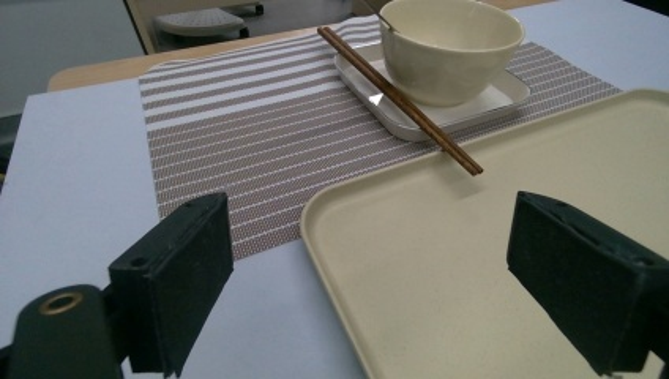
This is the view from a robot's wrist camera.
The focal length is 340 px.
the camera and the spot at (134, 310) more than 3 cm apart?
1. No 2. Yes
2. Yes
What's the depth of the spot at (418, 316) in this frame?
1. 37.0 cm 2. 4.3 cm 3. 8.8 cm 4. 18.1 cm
4. 18.1 cm
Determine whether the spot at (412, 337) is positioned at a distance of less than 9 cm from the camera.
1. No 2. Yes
1. No
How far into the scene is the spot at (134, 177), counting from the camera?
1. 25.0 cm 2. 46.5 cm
1. 25.0 cm
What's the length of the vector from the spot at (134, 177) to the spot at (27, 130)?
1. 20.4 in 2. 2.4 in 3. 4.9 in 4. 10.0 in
3. 4.9 in
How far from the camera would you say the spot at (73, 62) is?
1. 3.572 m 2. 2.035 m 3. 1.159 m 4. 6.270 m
3. 1.159 m
